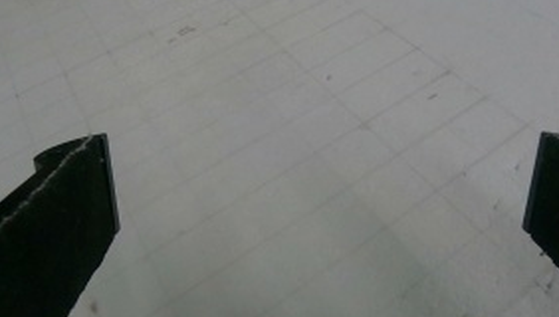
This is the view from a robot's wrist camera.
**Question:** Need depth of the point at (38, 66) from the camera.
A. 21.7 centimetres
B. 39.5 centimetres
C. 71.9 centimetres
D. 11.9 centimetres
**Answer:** A

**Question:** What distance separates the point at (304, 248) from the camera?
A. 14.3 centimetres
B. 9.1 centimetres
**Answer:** A

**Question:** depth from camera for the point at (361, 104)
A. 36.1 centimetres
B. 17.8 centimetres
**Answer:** B

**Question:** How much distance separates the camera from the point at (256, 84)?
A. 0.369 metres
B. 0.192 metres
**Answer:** B

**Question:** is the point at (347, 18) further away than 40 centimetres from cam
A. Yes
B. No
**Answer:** B

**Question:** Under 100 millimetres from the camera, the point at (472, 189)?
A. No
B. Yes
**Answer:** A

